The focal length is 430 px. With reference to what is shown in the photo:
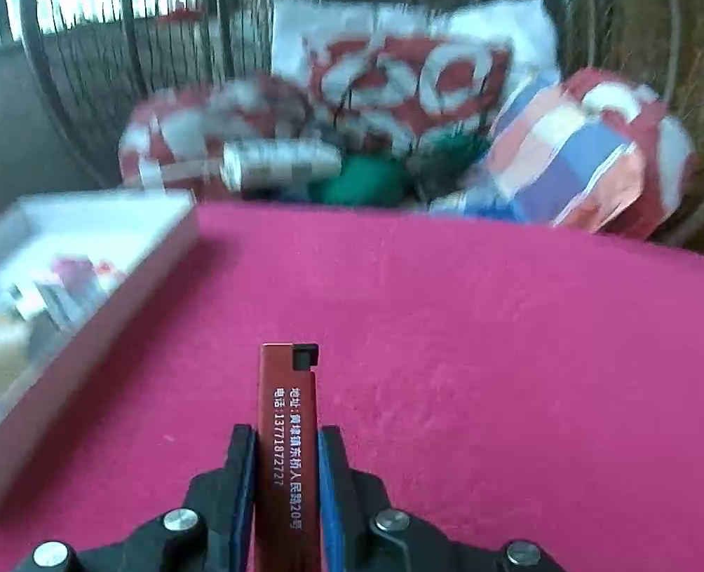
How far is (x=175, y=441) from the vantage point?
0.20 m

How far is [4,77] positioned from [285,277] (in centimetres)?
65.1

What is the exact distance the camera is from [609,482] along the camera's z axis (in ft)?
0.55

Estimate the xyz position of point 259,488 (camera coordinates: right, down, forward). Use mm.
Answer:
(-23, 52, 100)

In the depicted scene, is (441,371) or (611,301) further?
(611,301)

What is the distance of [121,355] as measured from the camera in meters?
0.25

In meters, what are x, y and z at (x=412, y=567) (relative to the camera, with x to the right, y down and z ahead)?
(0.012, 0.048, 0.064)

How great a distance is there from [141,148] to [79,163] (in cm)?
8.9

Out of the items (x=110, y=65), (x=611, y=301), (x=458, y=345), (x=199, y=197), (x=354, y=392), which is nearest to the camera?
(x=354, y=392)

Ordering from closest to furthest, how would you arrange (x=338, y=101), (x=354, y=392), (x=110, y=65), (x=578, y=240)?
1. (x=354, y=392)
2. (x=578, y=240)
3. (x=110, y=65)
4. (x=338, y=101)

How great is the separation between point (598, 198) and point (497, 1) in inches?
25.90

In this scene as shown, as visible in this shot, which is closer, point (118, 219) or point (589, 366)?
point (589, 366)

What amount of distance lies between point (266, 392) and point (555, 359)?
0.620 ft

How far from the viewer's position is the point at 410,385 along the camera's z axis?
226 millimetres

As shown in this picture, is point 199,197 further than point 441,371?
Yes

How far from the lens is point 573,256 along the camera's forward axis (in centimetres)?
32.3

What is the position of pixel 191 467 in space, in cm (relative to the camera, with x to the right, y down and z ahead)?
(-7.6, 8.7, 18.4)

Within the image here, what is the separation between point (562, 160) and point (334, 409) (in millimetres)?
347

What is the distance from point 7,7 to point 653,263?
3.462 feet

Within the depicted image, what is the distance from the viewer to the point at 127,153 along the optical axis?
459 millimetres

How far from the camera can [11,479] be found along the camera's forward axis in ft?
0.53

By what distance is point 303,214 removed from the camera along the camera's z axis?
1.285 feet

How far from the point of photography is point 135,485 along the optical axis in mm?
173
